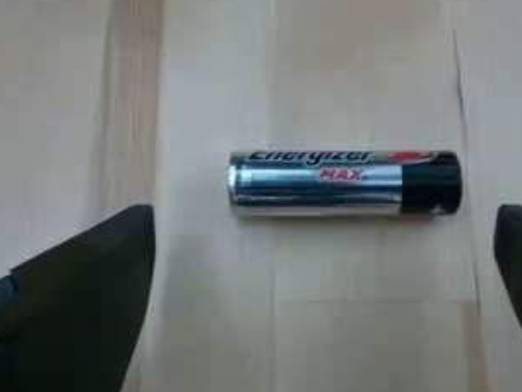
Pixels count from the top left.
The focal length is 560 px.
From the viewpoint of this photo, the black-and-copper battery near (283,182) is 0.12 m away.
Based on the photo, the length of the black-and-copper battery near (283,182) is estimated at 0.05 m.
